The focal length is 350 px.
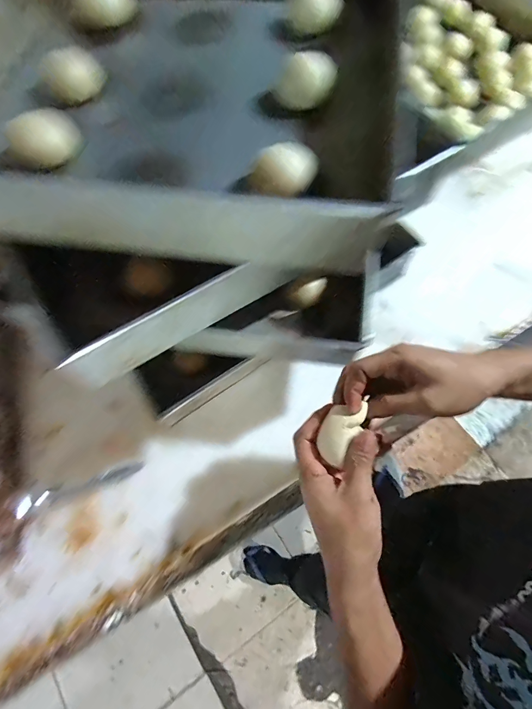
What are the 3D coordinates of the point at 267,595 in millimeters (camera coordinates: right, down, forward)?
(5, 823, 1194)

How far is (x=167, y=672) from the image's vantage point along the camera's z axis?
3.692 ft

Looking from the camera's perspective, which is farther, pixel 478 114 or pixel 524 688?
pixel 478 114

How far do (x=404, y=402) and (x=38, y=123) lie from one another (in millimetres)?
405

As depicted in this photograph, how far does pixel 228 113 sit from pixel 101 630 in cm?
56.6

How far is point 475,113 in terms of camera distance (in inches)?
23.89

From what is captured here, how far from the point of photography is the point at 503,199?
0.582 m

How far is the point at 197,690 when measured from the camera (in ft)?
3.638

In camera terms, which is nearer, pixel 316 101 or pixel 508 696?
pixel 508 696

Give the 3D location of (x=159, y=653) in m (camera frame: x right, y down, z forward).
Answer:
(-0.349, 0.977, 1.139)

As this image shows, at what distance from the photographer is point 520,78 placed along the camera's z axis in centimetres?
68.6

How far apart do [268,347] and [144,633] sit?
1.265 m

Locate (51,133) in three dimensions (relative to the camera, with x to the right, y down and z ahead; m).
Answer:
(-0.198, -0.204, 0.323)

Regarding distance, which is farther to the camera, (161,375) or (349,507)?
(161,375)

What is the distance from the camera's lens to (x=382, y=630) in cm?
25.9

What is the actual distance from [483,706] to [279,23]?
62.3cm

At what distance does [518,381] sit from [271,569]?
118.0 cm

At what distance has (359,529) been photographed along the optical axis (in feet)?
0.856

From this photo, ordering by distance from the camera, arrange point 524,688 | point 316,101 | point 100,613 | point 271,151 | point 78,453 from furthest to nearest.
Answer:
point 78,453 > point 100,613 > point 316,101 > point 271,151 > point 524,688

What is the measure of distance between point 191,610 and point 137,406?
3.522ft

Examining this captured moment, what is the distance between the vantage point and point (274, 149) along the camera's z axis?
0.286 meters

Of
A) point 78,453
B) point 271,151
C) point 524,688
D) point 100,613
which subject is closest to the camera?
point 524,688

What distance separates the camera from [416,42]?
29.83 inches
